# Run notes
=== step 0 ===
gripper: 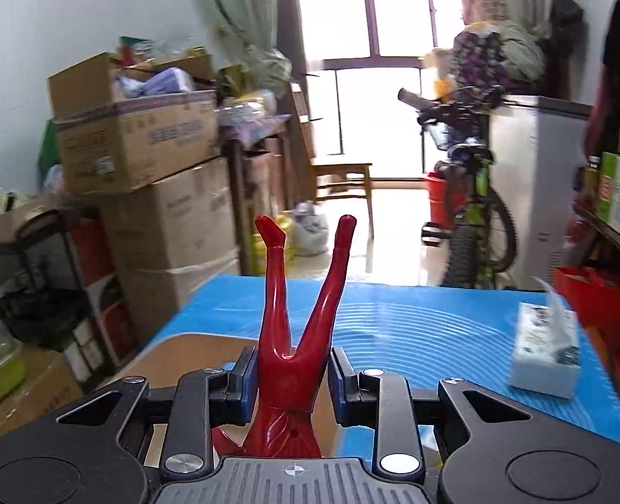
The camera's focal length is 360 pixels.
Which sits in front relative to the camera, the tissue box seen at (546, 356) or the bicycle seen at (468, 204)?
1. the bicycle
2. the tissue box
2
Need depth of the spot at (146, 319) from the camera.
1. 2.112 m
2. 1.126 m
2
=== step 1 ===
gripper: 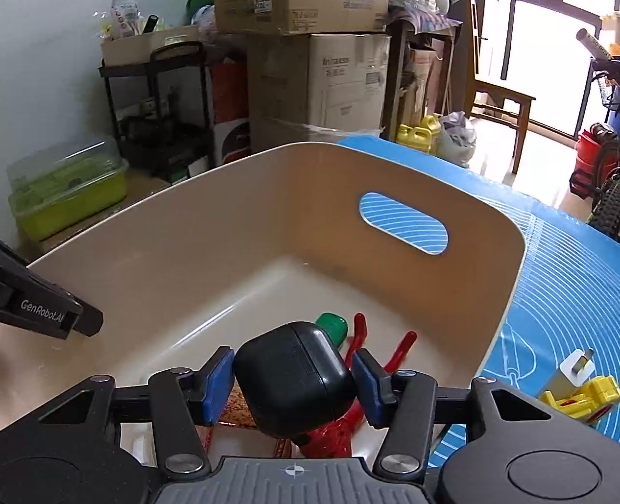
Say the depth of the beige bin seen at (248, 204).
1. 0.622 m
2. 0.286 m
2
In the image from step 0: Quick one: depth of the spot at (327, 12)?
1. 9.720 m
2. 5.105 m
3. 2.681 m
3
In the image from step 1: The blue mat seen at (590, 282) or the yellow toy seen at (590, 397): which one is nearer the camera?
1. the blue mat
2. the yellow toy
2
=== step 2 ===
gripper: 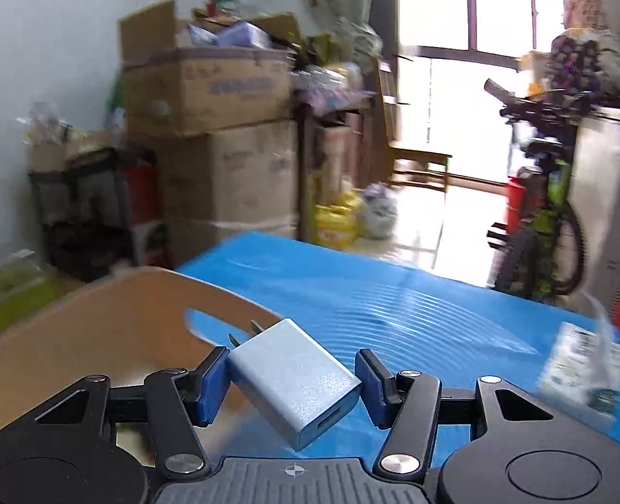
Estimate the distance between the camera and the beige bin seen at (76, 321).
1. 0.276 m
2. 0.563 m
1
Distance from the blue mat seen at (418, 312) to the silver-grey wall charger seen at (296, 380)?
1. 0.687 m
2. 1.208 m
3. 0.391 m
3
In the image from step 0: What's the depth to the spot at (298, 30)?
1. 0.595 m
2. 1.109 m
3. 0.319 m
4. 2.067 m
4
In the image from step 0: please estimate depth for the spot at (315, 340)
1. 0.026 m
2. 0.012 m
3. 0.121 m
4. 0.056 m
3
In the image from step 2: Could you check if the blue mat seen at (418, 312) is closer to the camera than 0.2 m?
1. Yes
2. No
2
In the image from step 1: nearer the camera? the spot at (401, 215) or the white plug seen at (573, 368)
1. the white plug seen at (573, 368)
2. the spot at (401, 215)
1
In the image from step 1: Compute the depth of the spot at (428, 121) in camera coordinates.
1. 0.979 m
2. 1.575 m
2
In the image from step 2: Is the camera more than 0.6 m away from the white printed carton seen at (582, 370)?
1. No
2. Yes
1
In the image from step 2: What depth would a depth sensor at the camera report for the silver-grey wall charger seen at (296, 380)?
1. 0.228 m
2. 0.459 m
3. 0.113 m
3
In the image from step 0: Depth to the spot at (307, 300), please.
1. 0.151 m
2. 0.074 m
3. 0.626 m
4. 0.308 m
3
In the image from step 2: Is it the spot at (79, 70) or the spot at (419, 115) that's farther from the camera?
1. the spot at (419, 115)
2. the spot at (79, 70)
1
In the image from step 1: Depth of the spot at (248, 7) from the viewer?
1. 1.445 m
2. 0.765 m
2
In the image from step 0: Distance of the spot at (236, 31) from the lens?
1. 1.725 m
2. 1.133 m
1
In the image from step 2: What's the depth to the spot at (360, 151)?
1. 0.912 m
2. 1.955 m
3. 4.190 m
2
